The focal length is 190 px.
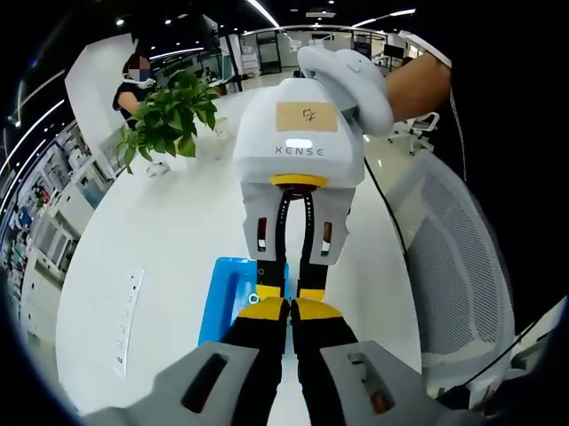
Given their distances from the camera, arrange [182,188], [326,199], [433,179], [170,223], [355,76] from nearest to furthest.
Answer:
[355,76] → [326,199] → [433,179] → [170,223] → [182,188]

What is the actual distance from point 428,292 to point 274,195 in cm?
34.9

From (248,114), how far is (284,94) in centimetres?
1.9

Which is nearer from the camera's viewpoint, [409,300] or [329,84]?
[329,84]

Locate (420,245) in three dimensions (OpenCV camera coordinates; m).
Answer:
(0.279, 0.069, 0.324)

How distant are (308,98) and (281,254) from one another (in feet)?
0.390

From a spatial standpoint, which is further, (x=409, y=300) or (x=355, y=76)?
(x=409, y=300)

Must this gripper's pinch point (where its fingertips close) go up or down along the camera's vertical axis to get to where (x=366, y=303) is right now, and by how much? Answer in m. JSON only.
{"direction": "down", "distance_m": 0.091}

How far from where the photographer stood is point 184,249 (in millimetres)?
373

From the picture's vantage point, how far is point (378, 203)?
40.2cm

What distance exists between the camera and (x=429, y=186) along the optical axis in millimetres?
299

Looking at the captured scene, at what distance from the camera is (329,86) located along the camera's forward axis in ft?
0.247

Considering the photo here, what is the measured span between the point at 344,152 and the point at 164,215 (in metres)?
0.540

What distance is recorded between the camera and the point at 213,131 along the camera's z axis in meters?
0.781

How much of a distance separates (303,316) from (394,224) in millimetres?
356

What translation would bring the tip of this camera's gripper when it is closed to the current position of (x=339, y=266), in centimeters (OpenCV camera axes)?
(8.7, 3.8, 20.4)

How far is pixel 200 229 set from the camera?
1.335 feet

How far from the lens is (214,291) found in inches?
10.43

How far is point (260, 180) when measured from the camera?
0.313 ft

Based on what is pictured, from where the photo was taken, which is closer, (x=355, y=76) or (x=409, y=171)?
(x=355, y=76)

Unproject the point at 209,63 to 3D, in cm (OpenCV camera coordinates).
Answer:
(-234.4, -443.7, 384.9)

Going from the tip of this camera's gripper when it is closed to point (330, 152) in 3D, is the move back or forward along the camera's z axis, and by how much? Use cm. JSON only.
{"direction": "back", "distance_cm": 4.5}

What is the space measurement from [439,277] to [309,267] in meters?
0.290

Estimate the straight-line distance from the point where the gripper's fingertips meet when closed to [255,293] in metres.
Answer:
0.210

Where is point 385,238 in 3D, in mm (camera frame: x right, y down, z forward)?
(196, 51, 343)

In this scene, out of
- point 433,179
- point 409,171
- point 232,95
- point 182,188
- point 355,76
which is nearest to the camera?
point 355,76

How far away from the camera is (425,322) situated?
239mm
